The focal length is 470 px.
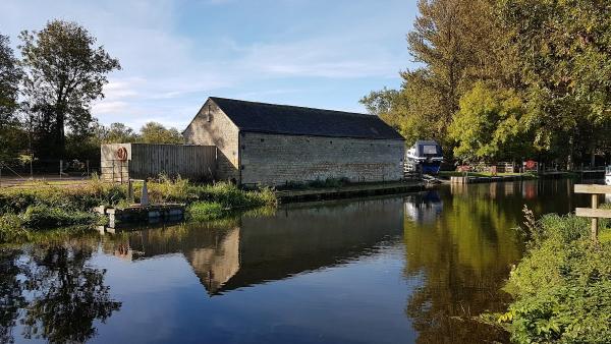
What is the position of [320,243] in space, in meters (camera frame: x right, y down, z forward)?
(0.46, 2.22, 14.69)

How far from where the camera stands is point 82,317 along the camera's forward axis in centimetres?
813

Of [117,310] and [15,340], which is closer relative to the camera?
[15,340]

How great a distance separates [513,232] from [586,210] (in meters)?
6.76

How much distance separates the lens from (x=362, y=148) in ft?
116

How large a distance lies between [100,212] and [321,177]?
53.5 feet

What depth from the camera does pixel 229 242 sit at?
47.6 ft

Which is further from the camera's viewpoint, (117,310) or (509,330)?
(117,310)

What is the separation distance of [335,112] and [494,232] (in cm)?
2252

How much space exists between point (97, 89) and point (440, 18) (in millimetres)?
33703

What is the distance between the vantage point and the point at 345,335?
7219mm

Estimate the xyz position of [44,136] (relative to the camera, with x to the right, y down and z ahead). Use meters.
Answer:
(-20.04, -2.70, 36.41)

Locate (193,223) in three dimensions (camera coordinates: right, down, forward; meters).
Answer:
(-4.36, 2.01, 18.53)

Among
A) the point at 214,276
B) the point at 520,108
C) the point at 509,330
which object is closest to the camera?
the point at 509,330

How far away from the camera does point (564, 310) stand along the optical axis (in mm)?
6105

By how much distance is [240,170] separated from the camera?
2753cm

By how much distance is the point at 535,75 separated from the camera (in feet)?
46.8

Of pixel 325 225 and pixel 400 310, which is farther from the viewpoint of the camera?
pixel 325 225

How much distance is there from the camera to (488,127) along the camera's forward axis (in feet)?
149

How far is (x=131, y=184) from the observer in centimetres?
2067

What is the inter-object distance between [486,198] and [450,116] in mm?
24998

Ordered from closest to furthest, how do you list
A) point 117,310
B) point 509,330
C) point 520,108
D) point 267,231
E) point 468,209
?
point 509,330, point 117,310, point 267,231, point 468,209, point 520,108

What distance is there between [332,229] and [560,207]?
1228 centimetres
